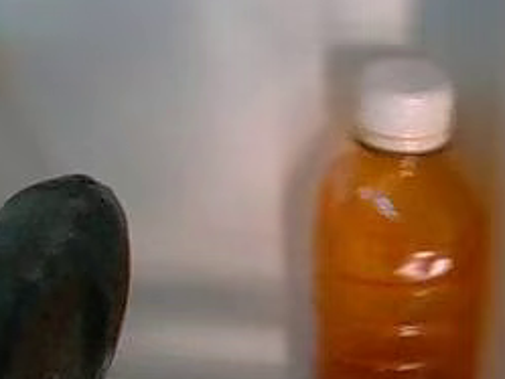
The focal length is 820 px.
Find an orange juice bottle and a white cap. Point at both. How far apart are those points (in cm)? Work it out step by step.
Orange juice bottle: pixel (402, 225), depth ≈ 24.3 cm
White cap: pixel (406, 94), depth ≈ 23.7 cm
Gap across the image ≈ 3.8 cm
Depth gap = 24.3 - 23.7 = 0.6 cm
Total distance = √(gap across the image² + depth gap²) = √(3.8² + 0.6²) = 3.8 cm
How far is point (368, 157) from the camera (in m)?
0.246
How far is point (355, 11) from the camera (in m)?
0.238
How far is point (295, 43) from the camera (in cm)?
24.7
